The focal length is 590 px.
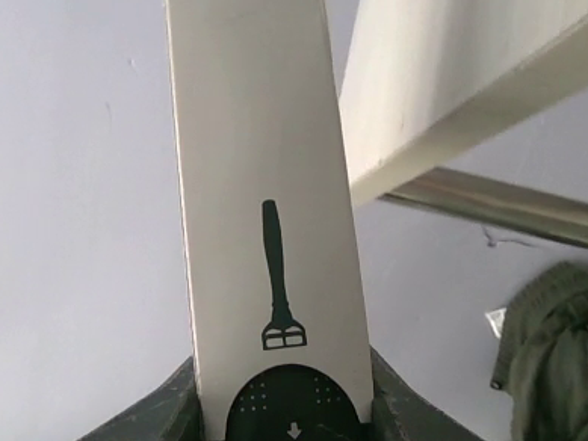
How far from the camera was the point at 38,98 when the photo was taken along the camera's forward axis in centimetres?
55.6

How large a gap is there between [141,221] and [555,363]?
1.392 feet

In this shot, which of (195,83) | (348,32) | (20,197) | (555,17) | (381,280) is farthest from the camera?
(381,280)

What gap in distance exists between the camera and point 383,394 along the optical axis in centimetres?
10.3

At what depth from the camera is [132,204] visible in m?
0.596

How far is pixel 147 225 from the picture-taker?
1.981ft

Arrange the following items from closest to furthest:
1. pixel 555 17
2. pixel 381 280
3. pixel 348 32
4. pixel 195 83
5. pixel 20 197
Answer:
pixel 555 17 → pixel 195 83 → pixel 348 32 → pixel 20 197 → pixel 381 280

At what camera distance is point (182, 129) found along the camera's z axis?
121mm

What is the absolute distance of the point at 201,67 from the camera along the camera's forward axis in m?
0.124

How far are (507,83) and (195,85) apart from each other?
6.4cm

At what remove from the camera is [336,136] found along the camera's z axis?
4.76 inches

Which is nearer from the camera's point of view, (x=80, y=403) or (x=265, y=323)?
(x=265, y=323)

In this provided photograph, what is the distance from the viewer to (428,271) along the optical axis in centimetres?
63.7

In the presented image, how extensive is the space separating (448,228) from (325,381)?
53.3 cm

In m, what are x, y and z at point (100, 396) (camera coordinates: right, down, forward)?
(-0.225, 0.205, 0.675)

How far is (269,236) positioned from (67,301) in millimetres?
573

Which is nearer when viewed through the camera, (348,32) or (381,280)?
(348,32)

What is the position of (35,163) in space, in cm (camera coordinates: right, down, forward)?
(-24.8, -5.4, 57.7)

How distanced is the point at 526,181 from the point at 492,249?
0.082 m

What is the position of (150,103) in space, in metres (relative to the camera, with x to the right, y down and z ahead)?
(-0.133, -0.108, 0.562)

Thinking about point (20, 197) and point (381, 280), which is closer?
point (20, 197)

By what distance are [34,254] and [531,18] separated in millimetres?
591

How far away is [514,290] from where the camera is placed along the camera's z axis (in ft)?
2.130
